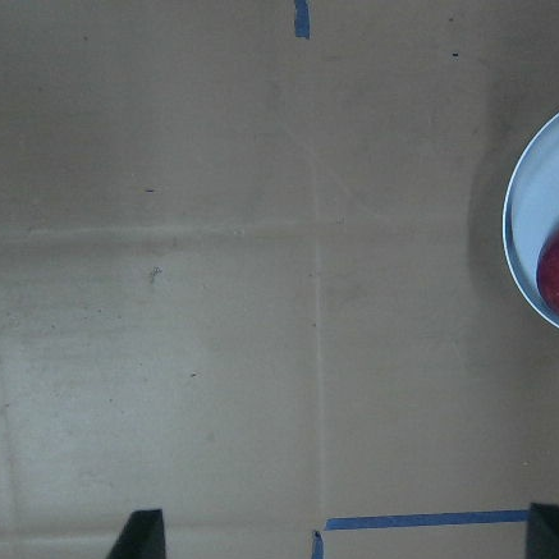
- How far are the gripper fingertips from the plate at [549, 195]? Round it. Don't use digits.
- fourteen inches
